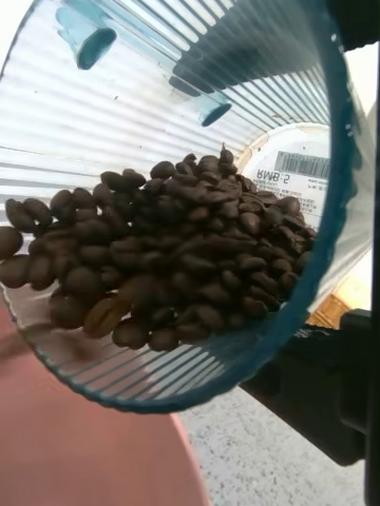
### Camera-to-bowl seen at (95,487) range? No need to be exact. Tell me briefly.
It's 12 cm away.

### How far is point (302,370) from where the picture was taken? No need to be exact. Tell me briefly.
About 8 cm from the camera.

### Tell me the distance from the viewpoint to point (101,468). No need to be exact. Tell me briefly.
Approximately 12 cm.

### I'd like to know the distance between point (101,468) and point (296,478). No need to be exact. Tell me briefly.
I get 24 cm.

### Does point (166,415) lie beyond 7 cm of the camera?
yes

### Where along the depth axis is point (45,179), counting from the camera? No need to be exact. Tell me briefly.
Approximately 12 cm.

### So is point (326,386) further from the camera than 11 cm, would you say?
no

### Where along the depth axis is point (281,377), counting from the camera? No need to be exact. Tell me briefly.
8 cm.

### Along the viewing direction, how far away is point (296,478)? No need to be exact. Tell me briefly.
29 cm, roughly.

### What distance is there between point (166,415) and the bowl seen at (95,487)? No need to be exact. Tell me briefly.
Straight line: 3 cm.

